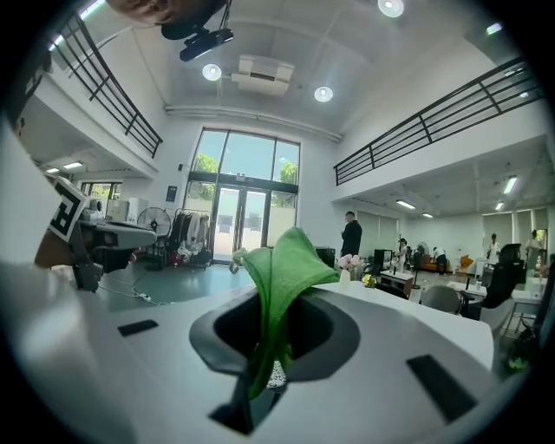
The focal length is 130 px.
Which of these two is further from the camera: the spot at (368,171), the spot at (186,149)?

The spot at (186,149)

Which sits closer to the camera, the spot at (333,170) or the spot at (192,294), in this frame?

The spot at (192,294)

What's the depth of the spot at (296,192) in this frame?

3.87 meters

how far away is the spot at (278,122) from the camera in this shot

3.42 meters

is the camera less than 5 meters away from the spot at (259,201)

Yes

Work out how far the spot at (186,149) is from the spot at (278,122).

2.81 meters

